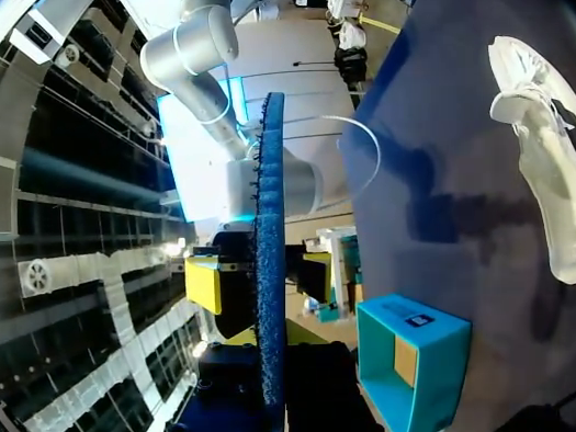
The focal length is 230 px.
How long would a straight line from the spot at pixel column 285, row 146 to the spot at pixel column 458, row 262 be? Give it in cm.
200.0 centimeters
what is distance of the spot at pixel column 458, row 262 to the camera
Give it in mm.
369 millimeters
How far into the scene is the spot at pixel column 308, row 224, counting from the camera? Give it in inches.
89.8 inches
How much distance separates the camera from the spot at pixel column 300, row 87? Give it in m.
2.166 meters
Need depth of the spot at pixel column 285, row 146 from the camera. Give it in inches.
85.9 inches
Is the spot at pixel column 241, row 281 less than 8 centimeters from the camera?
no
